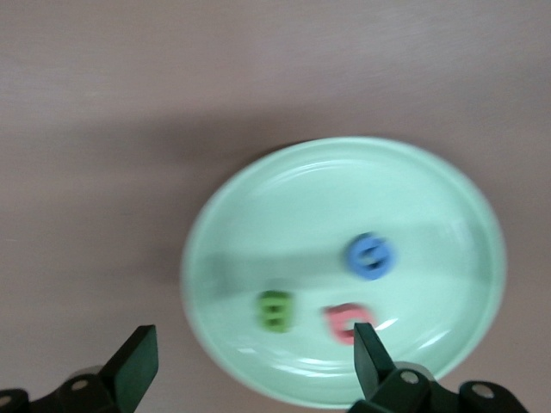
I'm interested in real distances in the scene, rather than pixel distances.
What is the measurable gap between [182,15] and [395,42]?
0.396ft

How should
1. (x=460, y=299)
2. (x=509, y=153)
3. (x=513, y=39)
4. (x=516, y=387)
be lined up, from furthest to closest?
(x=516, y=387) > (x=460, y=299) > (x=509, y=153) > (x=513, y=39)

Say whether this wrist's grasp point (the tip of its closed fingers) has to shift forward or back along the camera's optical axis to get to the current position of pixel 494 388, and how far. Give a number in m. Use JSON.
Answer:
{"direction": "back", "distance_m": 0.070}

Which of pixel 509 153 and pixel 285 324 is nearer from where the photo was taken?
pixel 509 153

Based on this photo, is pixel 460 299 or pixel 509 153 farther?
pixel 460 299

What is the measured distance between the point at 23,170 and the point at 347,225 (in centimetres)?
22.0

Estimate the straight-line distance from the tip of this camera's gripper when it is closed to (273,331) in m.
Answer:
0.09

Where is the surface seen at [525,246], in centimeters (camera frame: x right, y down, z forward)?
(16.7, 2.6, 22.1)

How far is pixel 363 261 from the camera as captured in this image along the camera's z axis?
8.82 inches

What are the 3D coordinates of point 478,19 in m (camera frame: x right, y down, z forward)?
(0.109, -0.103, 0.180)

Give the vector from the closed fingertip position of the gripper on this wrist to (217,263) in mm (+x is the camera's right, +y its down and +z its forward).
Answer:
(-30, -22, 63)

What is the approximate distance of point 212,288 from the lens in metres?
0.23

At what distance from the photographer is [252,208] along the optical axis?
0.711ft

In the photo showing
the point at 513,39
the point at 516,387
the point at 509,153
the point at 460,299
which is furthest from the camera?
the point at 516,387

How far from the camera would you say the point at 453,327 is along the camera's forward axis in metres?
0.23

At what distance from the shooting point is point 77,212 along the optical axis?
0.23 meters

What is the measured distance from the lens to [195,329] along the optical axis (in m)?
0.26

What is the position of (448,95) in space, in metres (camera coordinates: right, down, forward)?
(0.100, -0.066, 0.193)

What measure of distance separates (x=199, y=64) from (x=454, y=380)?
0.975ft

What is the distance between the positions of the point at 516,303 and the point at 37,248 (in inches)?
13.73

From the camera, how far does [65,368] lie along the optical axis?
0.28 meters

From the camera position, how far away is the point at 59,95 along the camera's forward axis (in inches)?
8.07

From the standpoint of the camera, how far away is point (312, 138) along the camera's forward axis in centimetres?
20.6

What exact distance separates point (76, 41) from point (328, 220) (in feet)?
0.61

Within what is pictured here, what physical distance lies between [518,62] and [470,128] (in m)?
0.04

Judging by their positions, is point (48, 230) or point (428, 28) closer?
point (428, 28)

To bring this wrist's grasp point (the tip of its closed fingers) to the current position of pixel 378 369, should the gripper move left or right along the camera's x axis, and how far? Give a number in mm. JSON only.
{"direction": "right", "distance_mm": 45}
